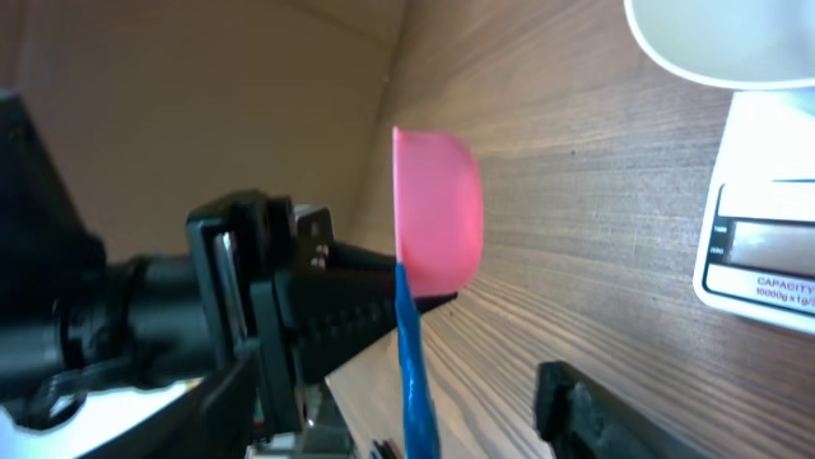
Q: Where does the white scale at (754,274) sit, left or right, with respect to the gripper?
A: right
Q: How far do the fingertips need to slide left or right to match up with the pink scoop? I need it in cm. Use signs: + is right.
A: 1.2
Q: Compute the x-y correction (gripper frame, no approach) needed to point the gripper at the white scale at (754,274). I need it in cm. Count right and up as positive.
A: [15.7, -2.4]
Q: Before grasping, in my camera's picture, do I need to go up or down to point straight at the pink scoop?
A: up
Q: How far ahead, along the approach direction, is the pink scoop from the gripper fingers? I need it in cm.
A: 7.5
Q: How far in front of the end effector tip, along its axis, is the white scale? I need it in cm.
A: 8.8
